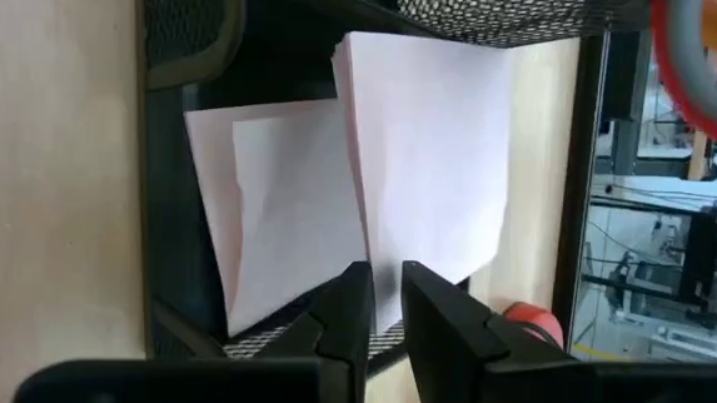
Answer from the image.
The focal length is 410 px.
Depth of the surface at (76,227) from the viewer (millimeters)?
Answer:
It's roughly 109 mm from the lens.
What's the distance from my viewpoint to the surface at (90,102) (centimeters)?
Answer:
Depth: 10.7 cm.
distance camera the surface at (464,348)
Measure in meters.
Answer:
Maybe 0.063 m.
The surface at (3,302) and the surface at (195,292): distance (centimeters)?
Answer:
Around 5.1 cm.
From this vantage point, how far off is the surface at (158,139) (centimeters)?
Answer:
It's 11.9 cm away.
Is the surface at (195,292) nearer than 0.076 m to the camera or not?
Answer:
no
